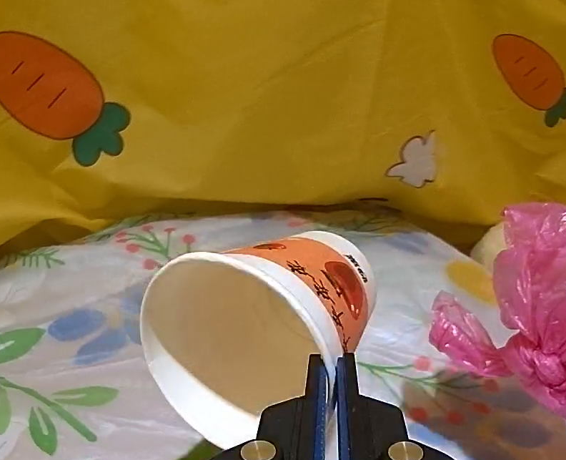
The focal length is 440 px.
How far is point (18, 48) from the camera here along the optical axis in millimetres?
306

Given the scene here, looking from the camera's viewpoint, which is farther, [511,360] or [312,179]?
[312,179]

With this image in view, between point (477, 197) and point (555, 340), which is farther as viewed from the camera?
point (477, 197)

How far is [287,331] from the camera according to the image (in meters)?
0.16

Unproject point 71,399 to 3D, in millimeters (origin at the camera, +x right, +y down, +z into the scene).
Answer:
(-137, 103, 238)

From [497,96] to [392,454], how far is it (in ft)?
1.76

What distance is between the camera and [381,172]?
400mm

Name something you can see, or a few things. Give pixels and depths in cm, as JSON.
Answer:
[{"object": "creased yellow cloth", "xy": [337, 21], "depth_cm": 31.0}, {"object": "paper cup", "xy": [259, 321], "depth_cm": 16.4}]

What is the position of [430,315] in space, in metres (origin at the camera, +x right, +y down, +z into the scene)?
(0.120, 0.070, 0.337)

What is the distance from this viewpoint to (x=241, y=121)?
362 mm

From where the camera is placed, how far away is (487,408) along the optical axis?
25.6 centimetres

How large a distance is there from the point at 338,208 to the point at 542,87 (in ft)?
1.09

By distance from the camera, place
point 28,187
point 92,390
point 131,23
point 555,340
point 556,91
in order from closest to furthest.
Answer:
point 555,340, point 92,390, point 131,23, point 28,187, point 556,91

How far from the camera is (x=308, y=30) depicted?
1.031 ft

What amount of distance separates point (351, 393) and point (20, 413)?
23.1 cm

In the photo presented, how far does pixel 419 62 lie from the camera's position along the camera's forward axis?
1.151ft

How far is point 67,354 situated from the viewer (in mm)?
271

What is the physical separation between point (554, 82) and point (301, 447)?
59.7cm
